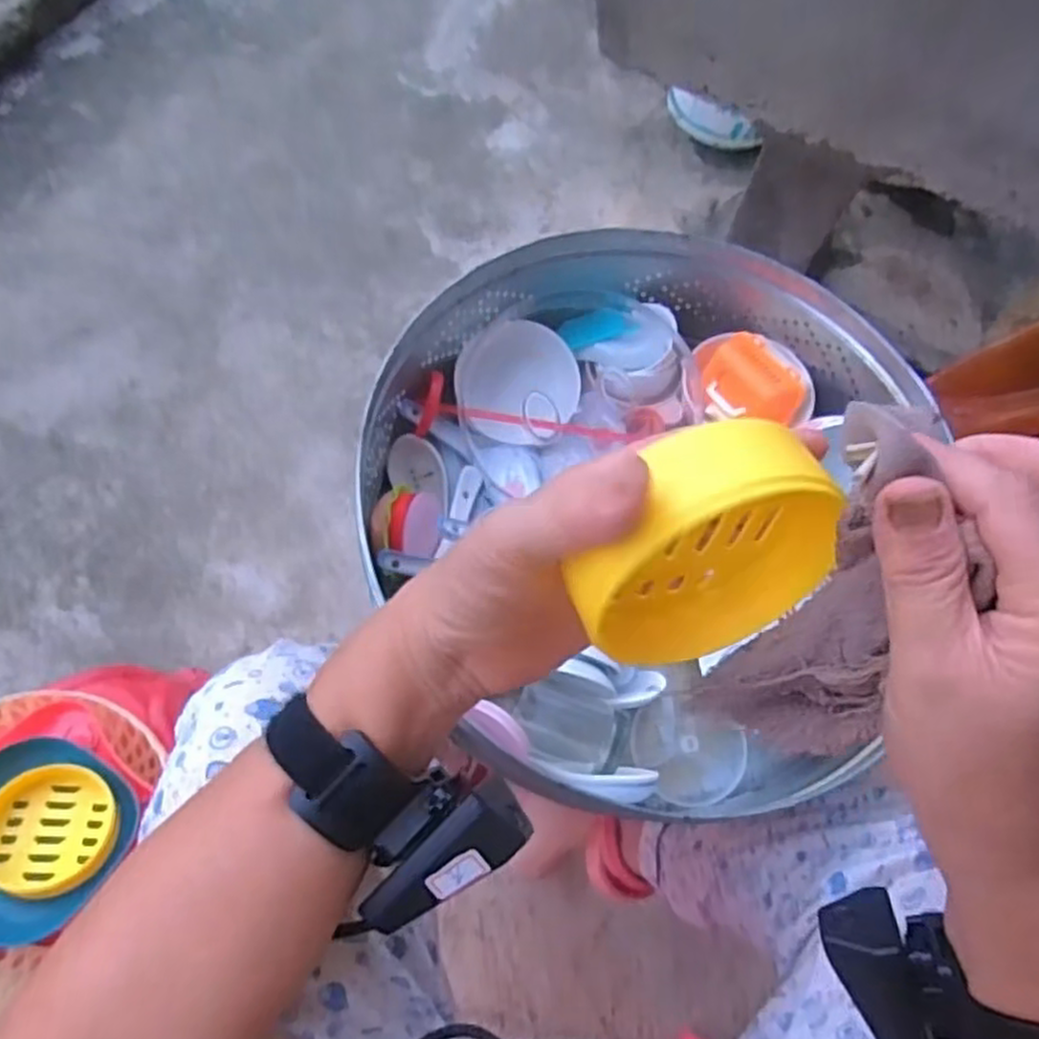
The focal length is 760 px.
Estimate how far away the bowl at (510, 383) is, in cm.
57.5
